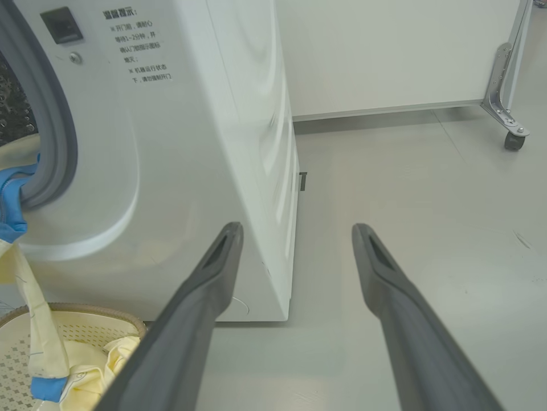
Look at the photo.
Question: What is the depth separation between the grey seal at (56,143) and the surface at (19,282), the farther of the two?
(A) 4.2 cm
(B) 6.4 cm
(C) 9.6 cm
Answer: C

Question: Report the depth value at the surface at (507,267).
(A) 23.8 cm
(B) 50.2 cm
(C) 11.3 cm
Answer: B

Question: Is the camera more than 13 cm away from the surface at (213,39)?
(A) Yes
(B) No
Answer: A

Question: What's the z-distance of the surface at (27,319) from the camera?
(A) 44.9 cm
(B) 81.8 cm
Answer: A

Question: is the surface at (309,92) further away than 40 cm from cam
(A) Yes
(B) No
Answer: A

Question: Depth of the surface at (131,185) from the viewer?
(A) 41.0 cm
(B) 28.6 cm
Answer: B

Question: How far from the camera would you say the surface at (258,125) is?
(A) 34.9 cm
(B) 13.3 cm
(C) 21.5 cm
(D) 56.5 cm
Answer: A

